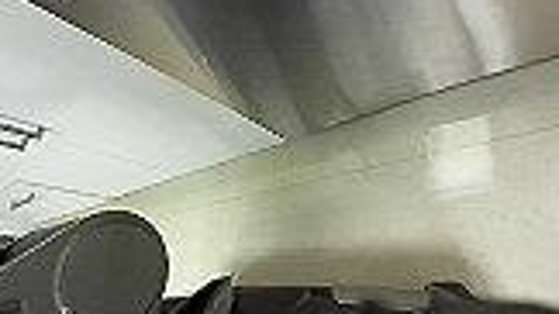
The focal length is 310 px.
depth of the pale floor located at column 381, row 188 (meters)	0.741
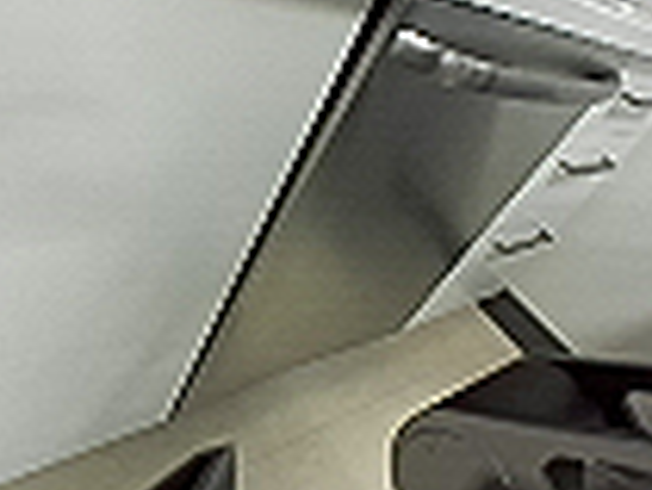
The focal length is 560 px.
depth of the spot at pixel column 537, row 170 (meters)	1.055
